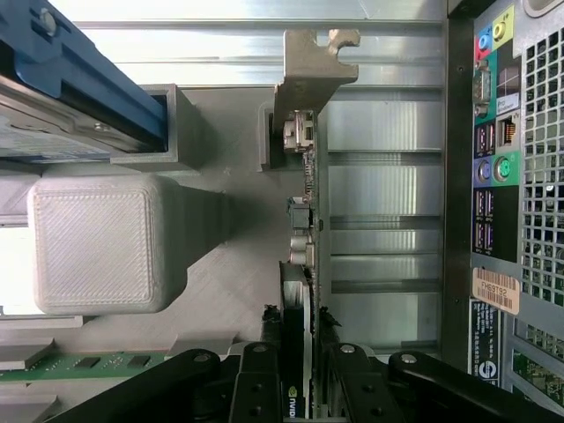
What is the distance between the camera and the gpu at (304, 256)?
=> 0.140 m
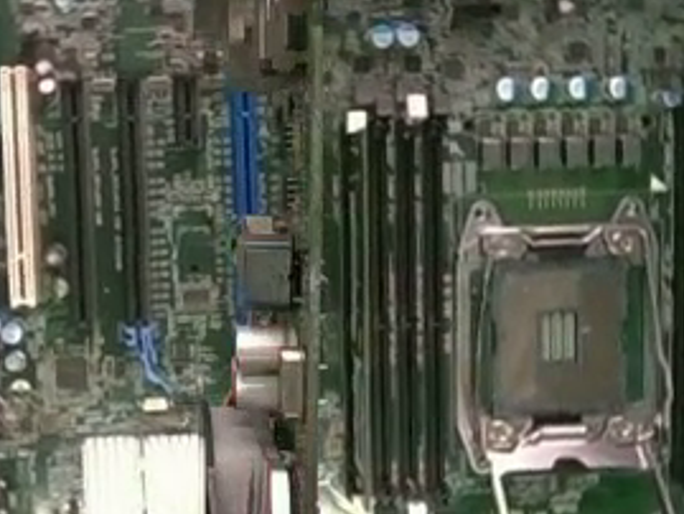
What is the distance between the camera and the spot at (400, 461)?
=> 0.382 m
